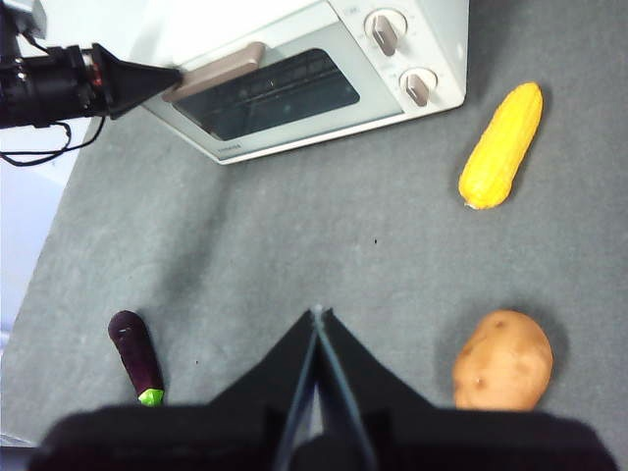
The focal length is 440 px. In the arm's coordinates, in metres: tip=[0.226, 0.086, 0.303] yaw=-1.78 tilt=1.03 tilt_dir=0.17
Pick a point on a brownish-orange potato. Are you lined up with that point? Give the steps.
Brownish-orange potato: at (502, 368)
Spot straight below the gripper: (512, 438)
Gap right in the image: about 0.012 m (measured parallel to the ground, though from here the point appears left of the landing spot)
Gap up in the image: about 0.039 m
Image right, in the arm's axes = (cos(yaw), sin(yaw)) = (cos(-1.78), sin(-1.78)) = (-0.208, -0.978)
Image up, in the arm's axes = (-sin(yaw), cos(yaw)) = (0.978, -0.208)
Move = gap right * image right + gap up * image up = 0.012 * (-0.208, -0.978) + 0.039 * (0.978, -0.208) = (0.036, -0.020) m
New position = tip + move = (0.226, 0.086) + (0.036, -0.020) = (0.262, 0.066) m
Distance to move = sqrt(0.036^2 + (-0.020)^2) = 0.041 m
Lined up (within 0.02 m)? 0.041 >= 0.02, so no
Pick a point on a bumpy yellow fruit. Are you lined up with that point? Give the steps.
Bumpy yellow fruit: at (485, 183)
Spot straight below the gripper: (512, 438)
Gap right in the image: about 0.028 m (measured parallel to the ground, though from here the point appears left of the landing spot)
Gap up in the image: about 0.203 m
Image right, in the arm's axes = (cos(yaw), sin(yaw)) = (cos(-1.78), sin(-1.78)) = (-0.208, -0.978)
Image up, in the arm's axes = (-sin(yaw), cos(yaw)) = (0.978, -0.208)
Move = gap right * image right + gap up * image up = 0.028 * (-0.208, -0.978) + 0.203 * (0.978, -0.208) = (0.193, -0.070) m
New position = tip + move = (0.226, 0.086) + (0.193, -0.070) = (0.419, 0.016) m
Distance to move = sqrt(0.193^2 + (-0.070)^2) = 0.205 m
Lined up (within 0.02 m)? 0.205 >= 0.02, so no
